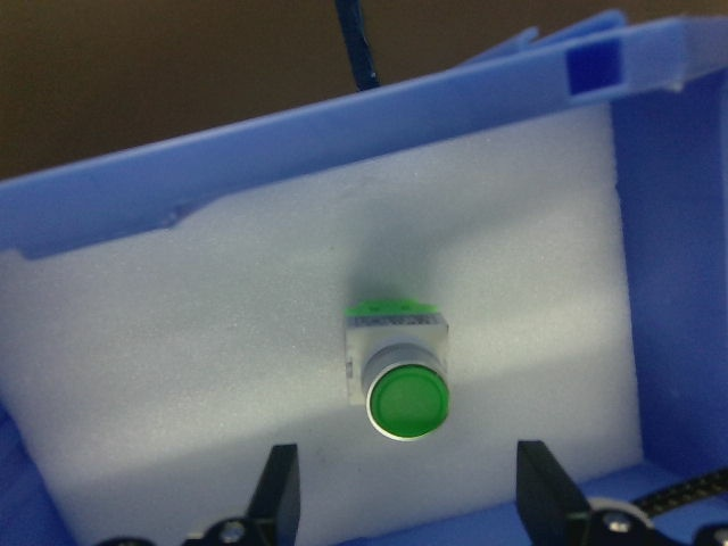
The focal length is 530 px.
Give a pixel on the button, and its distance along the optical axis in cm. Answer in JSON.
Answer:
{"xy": [405, 382], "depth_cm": 18.3}

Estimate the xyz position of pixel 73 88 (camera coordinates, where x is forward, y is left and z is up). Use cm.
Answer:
(21.9, 12.3, 7.7)

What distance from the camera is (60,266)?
224mm

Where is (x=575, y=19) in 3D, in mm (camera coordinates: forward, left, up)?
(226, -89, 109)

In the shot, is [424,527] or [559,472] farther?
[424,527]

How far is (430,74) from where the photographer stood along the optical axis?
229mm

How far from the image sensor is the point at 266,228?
22.9 centimetres

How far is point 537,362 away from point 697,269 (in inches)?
3.25

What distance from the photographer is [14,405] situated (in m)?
0.235

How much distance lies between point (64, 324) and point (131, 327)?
0.093 feet

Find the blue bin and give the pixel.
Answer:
(284, 154)

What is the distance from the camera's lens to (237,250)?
0.230 m

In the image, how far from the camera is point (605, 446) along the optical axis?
0.882 feet

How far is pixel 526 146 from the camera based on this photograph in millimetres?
231

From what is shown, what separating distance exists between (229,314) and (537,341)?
14.5 centimetres

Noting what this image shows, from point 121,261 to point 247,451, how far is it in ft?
0.346

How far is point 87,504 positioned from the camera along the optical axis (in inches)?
9.73

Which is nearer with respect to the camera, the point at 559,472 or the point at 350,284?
the point at 559,472

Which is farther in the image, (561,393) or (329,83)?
(561,393)
